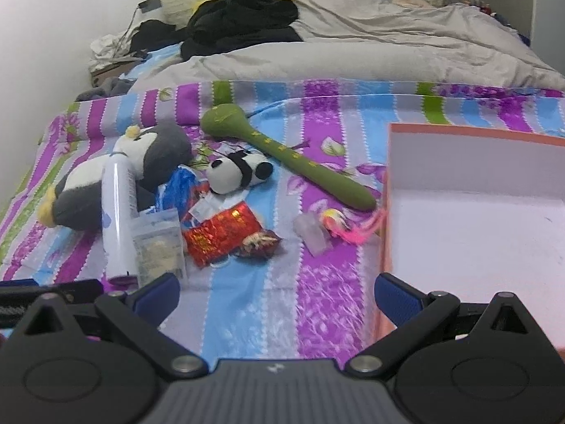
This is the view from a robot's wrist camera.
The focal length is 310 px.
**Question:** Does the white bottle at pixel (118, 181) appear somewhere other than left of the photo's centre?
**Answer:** No.

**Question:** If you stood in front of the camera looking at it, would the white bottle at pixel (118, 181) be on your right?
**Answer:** Yes.

